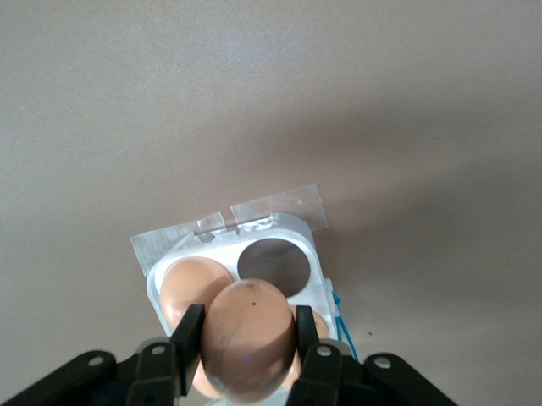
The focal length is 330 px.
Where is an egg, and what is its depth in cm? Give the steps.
Location: (195, 279)
Endpoints: (160, 301), (226, 268)
Span in pixels = sqrt((226 - 160)**2 + (301 - 268)**2) = 74 px
Physical span ~ 4.0 cm
Depth = focal length * physical span / span in pixels = 330 * 4.0 / 74 = 17.8 cm
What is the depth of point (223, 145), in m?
0.203
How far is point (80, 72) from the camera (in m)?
0.195
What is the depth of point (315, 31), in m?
0.178
